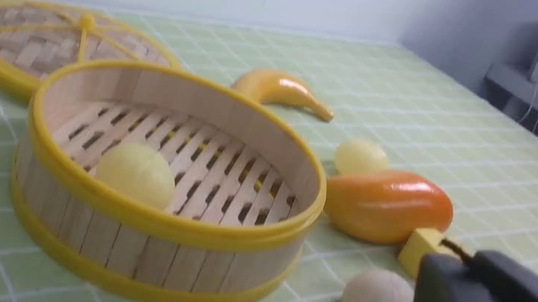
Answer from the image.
- the mango size along longest axis: 0.103 m
- the mango located at (x=384, y=203) ↔ the steamer basket located at (x=199, y=257) distance: 0.199 m
- the steamer basket located at (x=199, y=257) physical width: 0.190 m
